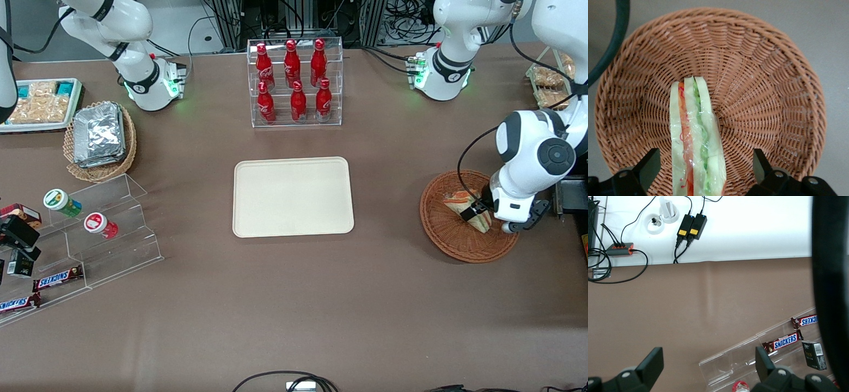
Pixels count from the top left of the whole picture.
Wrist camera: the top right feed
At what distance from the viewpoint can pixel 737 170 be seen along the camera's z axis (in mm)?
253

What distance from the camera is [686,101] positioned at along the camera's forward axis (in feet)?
0.625

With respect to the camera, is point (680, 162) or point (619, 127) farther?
point (619, 127)

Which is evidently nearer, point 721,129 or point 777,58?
point 777,58

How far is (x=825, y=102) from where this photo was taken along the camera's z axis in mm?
242

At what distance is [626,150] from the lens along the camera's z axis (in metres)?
0.229

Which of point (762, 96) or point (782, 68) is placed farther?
point (762, 96)

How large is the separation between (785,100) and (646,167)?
0.607ft

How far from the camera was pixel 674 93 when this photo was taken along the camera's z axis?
0.200m

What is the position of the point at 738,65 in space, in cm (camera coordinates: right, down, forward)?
(2.7, -4.8, 22.1)

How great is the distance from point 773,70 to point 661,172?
0.754ft

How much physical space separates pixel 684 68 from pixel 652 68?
45 mm

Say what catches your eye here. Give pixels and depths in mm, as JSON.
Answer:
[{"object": "basket", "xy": [771, 89], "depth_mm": 226}, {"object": "sandwich", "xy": [695, 138], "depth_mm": 167}]

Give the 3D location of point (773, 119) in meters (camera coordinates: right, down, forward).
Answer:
(0.080, 0.028, 0.233)

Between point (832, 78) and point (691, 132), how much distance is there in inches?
8.61

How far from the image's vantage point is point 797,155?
8.47 inches

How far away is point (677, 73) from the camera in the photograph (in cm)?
22.6

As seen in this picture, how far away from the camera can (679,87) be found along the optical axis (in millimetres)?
203
